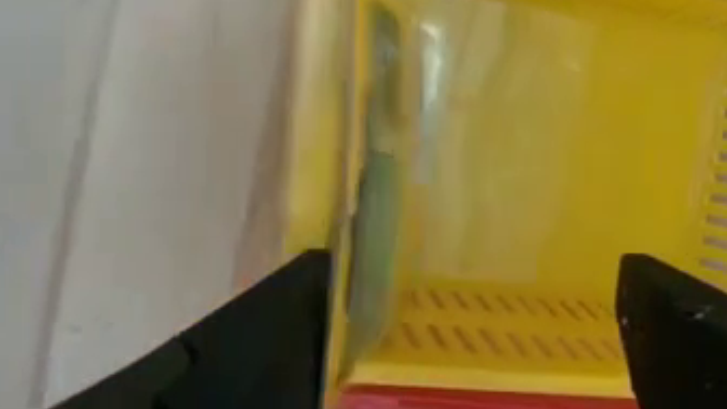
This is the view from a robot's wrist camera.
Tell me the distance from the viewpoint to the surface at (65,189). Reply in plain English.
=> Looking through the camera, the surface at (65,189) is about 0.190 meters away.
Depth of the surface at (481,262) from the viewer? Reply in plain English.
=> From the viewpoint of this photo, the surface at (481,262) is 0.214 meters away.
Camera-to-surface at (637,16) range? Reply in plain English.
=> In this image, the depth of the surface at (637,16) is roughly 0.205 meters.
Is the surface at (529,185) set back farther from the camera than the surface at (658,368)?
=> Yep.
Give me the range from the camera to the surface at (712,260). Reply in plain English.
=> Seen from the camera, the surface at (712,260) lies at a depth of 0.221 meters.
